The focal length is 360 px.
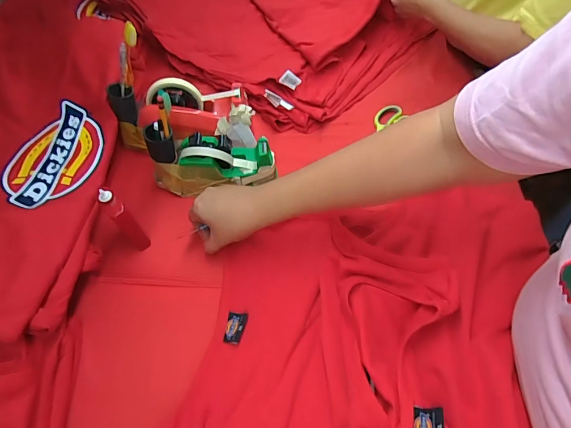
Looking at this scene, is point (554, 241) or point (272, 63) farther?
point (272, 63)

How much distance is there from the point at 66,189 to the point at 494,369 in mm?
606

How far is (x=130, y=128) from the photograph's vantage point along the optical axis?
0.619 meters

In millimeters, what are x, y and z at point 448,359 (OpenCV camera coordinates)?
(195, 173, 433)

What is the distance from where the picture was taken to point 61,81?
0.610 metres

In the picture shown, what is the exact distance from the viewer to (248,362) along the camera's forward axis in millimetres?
456

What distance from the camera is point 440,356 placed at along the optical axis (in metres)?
0.435

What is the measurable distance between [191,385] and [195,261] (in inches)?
6.90

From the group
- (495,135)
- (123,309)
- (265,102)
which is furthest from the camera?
(265,102)

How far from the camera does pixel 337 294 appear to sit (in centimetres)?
48.3

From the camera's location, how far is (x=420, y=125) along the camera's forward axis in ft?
1.195

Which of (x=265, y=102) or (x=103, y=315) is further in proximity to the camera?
(x=265, y=102)

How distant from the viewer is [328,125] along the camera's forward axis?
0.674 meters

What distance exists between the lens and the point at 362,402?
39.9 cm

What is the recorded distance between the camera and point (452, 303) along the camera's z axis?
429mm

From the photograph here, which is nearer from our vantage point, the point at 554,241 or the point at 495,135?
the point at 495,135

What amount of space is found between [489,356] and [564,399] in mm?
136

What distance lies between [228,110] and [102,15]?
0.569m

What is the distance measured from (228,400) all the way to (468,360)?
290mm

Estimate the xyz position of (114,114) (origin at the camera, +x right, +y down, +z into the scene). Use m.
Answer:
(-0.283, -0.164, 0.602)

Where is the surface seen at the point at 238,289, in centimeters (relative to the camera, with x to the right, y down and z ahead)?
(-6.5, 10.5, 50.8)

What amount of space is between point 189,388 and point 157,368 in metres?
0.060

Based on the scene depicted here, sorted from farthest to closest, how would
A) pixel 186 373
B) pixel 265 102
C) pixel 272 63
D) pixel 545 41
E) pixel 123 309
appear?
pixel 272 63
pixel 265 102
pixel 123 309
pixel 186 373
pixel 545 41
